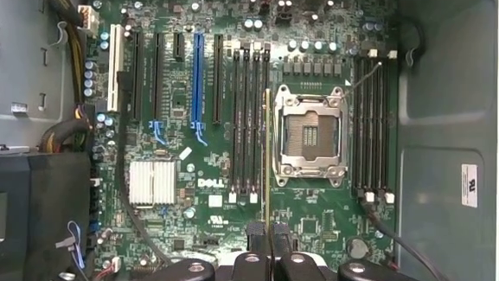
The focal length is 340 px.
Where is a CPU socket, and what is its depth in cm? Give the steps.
Position in the image: (310, 144)
Endpoints: (310, 177), (311, 95)
Size in the image = √((311 - 310)² + (177 - 95)²) = 82 px
Actual size ≈ 8.4 cm
Depth = focal length × actual size / size in the image = 340 × 8.4 / 82 = 34.8 cm
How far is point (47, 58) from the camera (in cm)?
29.0
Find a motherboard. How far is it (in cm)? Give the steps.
Position in the image: (280, 144)
Endpoints: (96, 133), (395, 123)
Size in the image = √((395 - 96)² + (133 - 123)²) = 299 px
Actual size ≈ 30.8 cm
Depth = focal length × actual size / size in the image = 340 × 30.8 / 299 = 35.0 cm
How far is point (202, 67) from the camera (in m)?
0.349
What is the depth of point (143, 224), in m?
0.344
